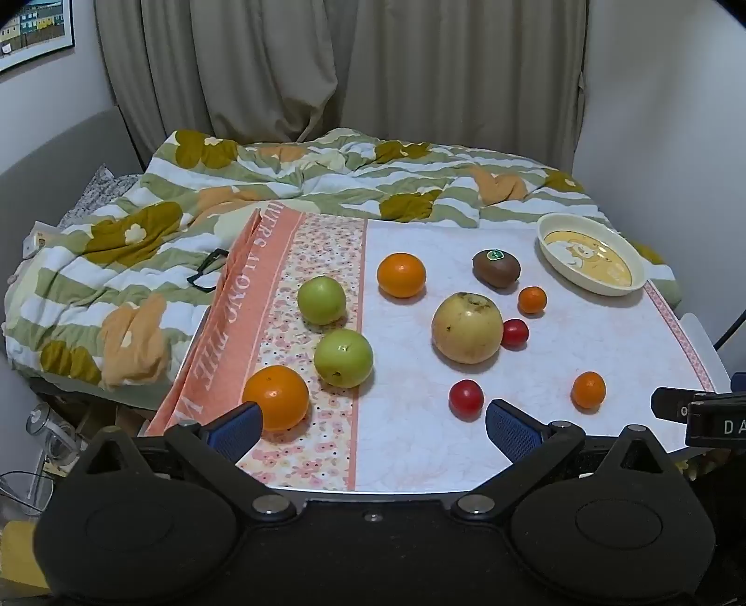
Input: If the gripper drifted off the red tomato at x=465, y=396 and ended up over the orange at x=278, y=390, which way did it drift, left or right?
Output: left
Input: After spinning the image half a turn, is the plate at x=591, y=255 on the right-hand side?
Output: no
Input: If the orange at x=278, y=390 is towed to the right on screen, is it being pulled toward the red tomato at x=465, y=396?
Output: yes
